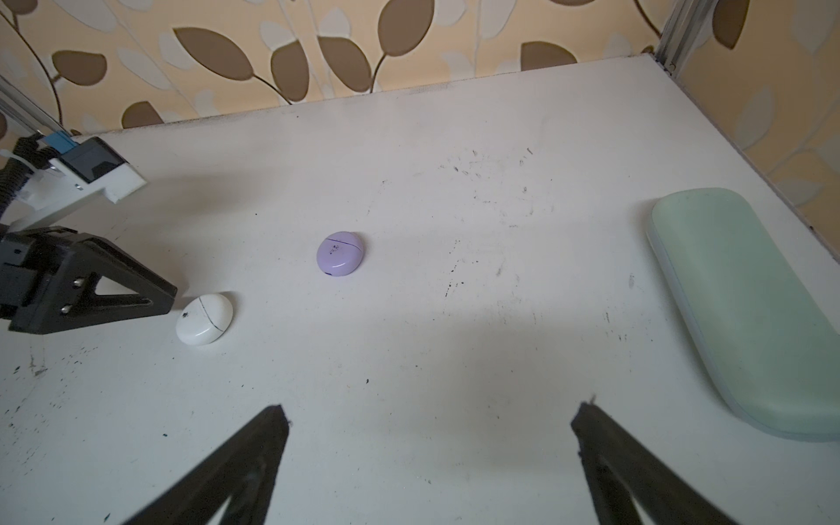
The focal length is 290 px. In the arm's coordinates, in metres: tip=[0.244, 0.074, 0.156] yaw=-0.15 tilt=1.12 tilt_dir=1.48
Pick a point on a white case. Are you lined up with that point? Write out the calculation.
White case: pixel (205, 318)
Going straight down, the gripper lands at: (454, 462)
Error right in the picture ~ -0.232 m
Error up in the picture ~ 0.111 m
Picture right, in the arm's axes = (cos(yaw), sin(yaw)) = (cos(-0.15), sin(-0.15)) = (0.989, -0.149)
Picture up, in the arm's axes = (-sin(yaw), cos(yaw)) = (0.149, 0.989)
Move = error right * picture right + error up * picture up = -0.232 * (0.989, -0.149) + 0.111 * (0.149, 0.989) = (-0.213, 0.144) m
Goal = tip + move = (0.244, 0.074) + (-0.213, 0.144) = (0.031, 0.218) m
Length of the move = sqrt((-0.213)**2 + 0.144**2) = 0.257 m
Lined up (within 0.02 m)? 0.257 >= 0.02, so no
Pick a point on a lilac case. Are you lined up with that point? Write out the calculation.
Lilac case: pixel (340, 254)
Going straight down, the gripper lands at: (454, 462)
Error right in the picture ~ -0.106 m
Error up in the picture ~ 0.169 m
Picture right, in the arm's axes = (cos(yaw), sin(yaw)) = (cos(-0.15), sin(-0.15)) = (0.989, -0.149)
Picture up, in the arm's axes = (-sin(yaw), cos(yaw)) = (0.149, 0.989)
Move = error right * picture right + error up * picture up = -0.106 * (0.989, -0.149) + 0.169 * (0.149, 0.989) = (-0.080, 0.183) m
Goal = tip + move = (0.244, 0.074) + (-0.080, 0.183) = (0.164, 0.257) m
Length of the move = sqrt((-0.080)**2 + 0.183**2) = 0.200 m
Lined up (within 0.02 m)? 0.200 >= 0.02, so no
